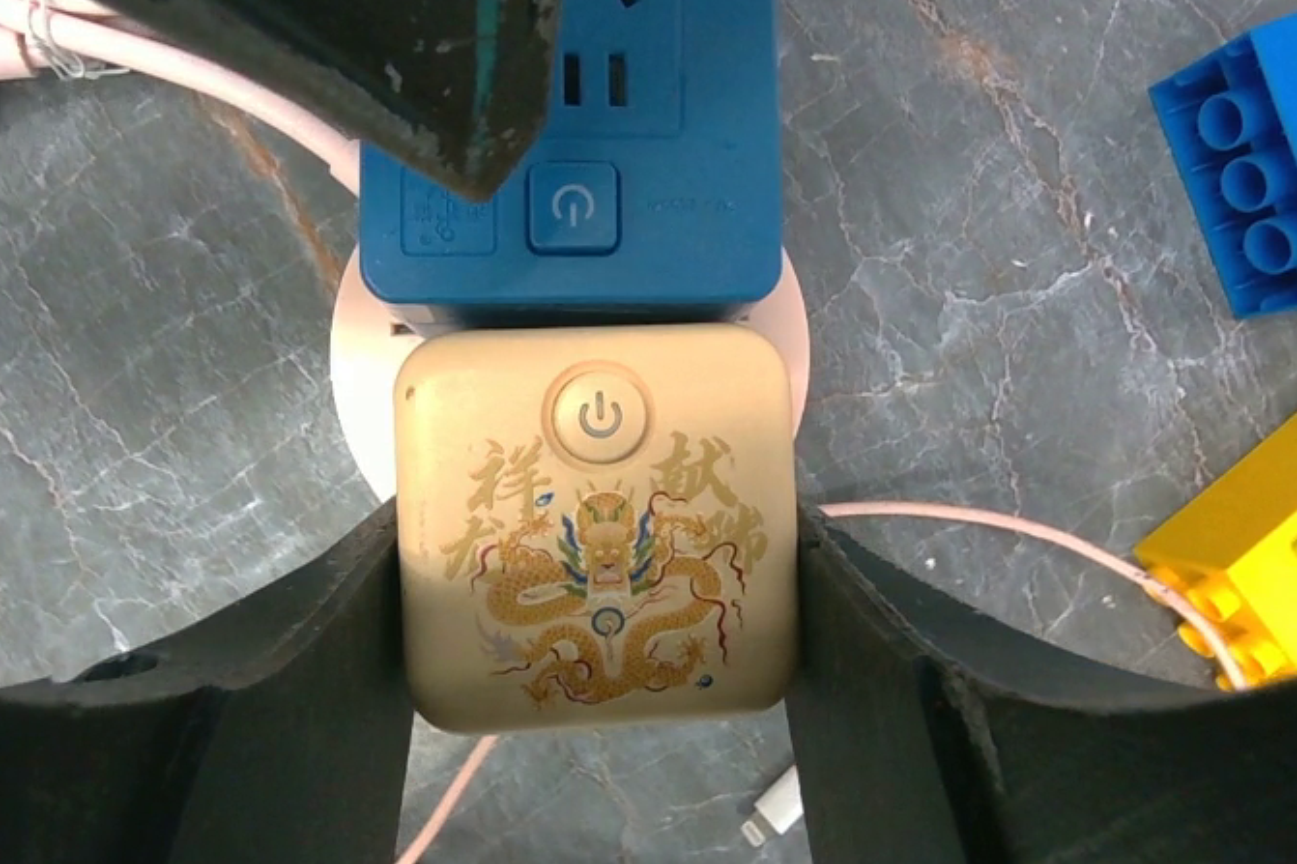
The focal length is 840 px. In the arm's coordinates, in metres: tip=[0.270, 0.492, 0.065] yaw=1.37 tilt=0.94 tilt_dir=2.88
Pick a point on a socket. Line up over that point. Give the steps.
Socket: pixel (648, 142)
Spot straight below the gripper: (603, 508)
Gap right in the picture ≈ 0.004 m
Gap up in the picture ≈ 0.053 m
Picture right, in the arm's axes = (cos(yaw), sin(yaw)) = (cos(1.37), sin(1.37)) = (0.199, 0.980)
Picture up, in the arm's axes = (-sin(yaw), cos(yaw)) = (-0.980, 0.199)
Move = gap right * picture right + gap up * picture up = 0.004 * (0.199, 0.980) + 0.053 * (-0.980, 0.199) = (-0.051, 0.014) m
New position = tip + move = (0.270, 0.492) + (-0.051, 0.014) = (0.219, 0.506) m
Distance to move = sqrt((-0.051)^2 + 0.014^2) = 0.053 m
Already lined up (within 0.02 m)? 0.053 >= 0.02, so no
